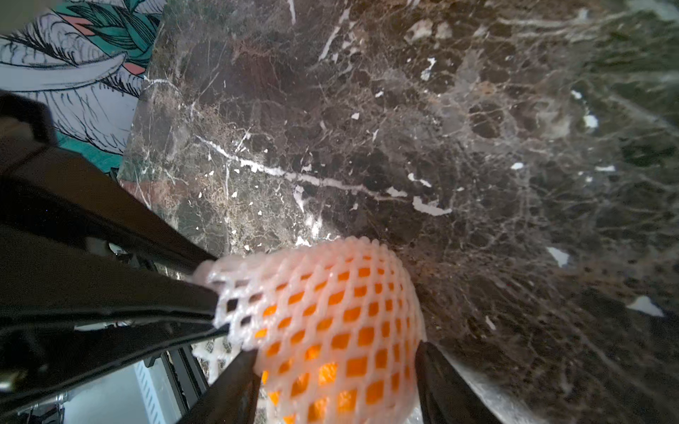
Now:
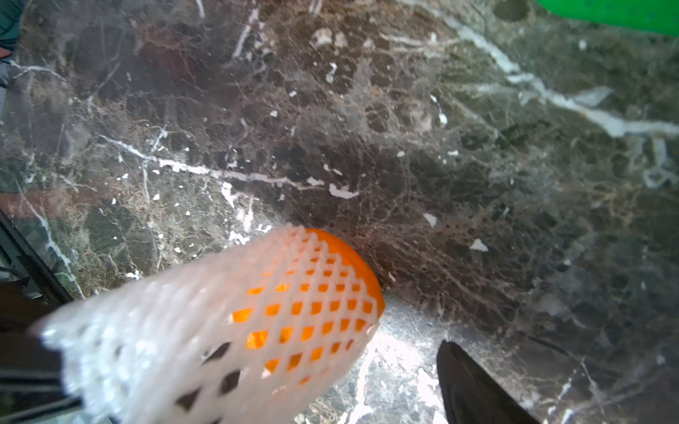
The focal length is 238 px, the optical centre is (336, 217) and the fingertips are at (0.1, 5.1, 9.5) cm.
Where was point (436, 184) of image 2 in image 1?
[572, 210]
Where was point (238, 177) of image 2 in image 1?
[311, 181]
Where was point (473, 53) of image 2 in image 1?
[652, 29]
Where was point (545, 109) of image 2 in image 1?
out of view
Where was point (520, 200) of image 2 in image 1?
out of view
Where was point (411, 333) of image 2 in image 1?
[514, 404]
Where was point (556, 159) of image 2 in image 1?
out of view
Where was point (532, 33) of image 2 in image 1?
out of view
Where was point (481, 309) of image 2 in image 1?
[644, 403]
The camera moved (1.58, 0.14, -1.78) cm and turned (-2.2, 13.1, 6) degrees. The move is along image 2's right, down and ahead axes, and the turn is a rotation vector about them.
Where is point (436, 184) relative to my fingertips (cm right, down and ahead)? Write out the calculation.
Same point in image 1: (572, 210)
Lens distortion: small
Without the rotation = (572, 210) rotated by (2.2, -13.1, -6) degrees = (481, 185)
Shift in x = 481 - 436 = 45 px
Pixels from centre = 481 - 336 = 145 px
Depth = (focal length · move right - pixels from centre · move ahead) / shift = (238 · 1.58 - 145 · (-1.78)) / 45 = (376.04 - (-258.1)) / 45 = 634.14 / 45 = 14.1 cm
Right of the camera ≈ 6.0 cm
Down from the camera ≈ -1.8 cm
From the fingertips = (right, down, depth) - fingertips = (6.0, -1.8, 14.1) - (0.1, 5.1, 9.5) = (5.9, -6.9, 4.6) cm
Would the fingertips close on that exact spot? no
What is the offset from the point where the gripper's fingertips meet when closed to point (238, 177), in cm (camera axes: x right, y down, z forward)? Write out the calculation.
Same point in image 1: (311, 181)
Lens distortion: small
Without the rotation = (311, 181) rotated by (2.2, -13.1, -6) degrees = (249, 175)
Shift in x = 249 - 238 = 11 px
Pixels from centre = 249 - 336 = -87 px
Depth = (focal length · move right - pixels from centre · move ahead) / shift = (238 · 1.58 - (-87) · (-1.78)) / 11 = (376.04 - 154.86) / 11 = 221.18 / 11 = 20.1 cm
Right of the camera ≈ -8.3 cm
Down from the camera ≈ -3.2 cm
From the fingertips = (right, down, depth) - fingertips = (-8.3, -3.2, 20.1) - (0.1, 5.1, 9.5) = (-8.4, -8.3, 10.6) cm
Would the fingertips close on that exact spot? no
